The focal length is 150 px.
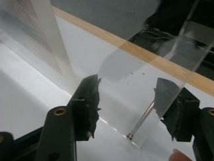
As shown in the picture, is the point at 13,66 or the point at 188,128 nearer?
the point at 188,128

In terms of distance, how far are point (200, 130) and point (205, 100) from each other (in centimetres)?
21.9

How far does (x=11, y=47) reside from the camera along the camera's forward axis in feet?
0.88

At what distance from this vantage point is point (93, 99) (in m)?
0.09

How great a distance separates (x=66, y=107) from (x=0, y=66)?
9.05 inches

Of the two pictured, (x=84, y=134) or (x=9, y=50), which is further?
(x=9, y=50)

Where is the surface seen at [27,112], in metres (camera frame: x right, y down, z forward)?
(-0.101, 0.040, 0.188)

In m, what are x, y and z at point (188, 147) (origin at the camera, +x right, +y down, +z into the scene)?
(0.103, 0.085, 0.178)

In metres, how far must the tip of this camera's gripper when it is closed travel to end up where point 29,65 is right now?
0.21

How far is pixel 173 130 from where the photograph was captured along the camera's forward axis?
7.9 cm

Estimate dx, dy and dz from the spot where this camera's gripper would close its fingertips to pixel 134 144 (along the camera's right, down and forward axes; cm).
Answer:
(1.9, 7.0, 6.1)

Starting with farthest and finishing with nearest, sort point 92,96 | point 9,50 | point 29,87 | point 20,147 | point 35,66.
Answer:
point 9,50 → point 35,66 → point 29,87 → point 92,96 → point 20,147

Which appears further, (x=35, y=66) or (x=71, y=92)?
(x=35, y=66)

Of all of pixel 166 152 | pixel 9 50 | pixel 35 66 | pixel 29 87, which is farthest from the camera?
pixel 9 50

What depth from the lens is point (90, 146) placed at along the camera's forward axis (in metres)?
0.17

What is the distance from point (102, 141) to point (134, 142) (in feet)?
0.12

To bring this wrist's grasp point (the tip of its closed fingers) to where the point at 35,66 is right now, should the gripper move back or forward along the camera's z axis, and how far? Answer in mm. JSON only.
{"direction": "forward", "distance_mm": 130}

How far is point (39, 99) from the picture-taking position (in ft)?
0.67

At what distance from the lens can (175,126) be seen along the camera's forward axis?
0.08 m

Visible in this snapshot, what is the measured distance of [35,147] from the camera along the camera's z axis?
0.213ft

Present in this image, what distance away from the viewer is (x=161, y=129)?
192mm

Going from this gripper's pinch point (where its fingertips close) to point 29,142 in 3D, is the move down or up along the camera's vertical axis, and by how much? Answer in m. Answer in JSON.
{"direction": "down", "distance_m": 0.021}

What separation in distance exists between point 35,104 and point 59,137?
16.2cm

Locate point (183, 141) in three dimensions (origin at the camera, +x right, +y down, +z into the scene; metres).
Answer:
(0.042, 0.033, 0.077)

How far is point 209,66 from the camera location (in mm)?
1591
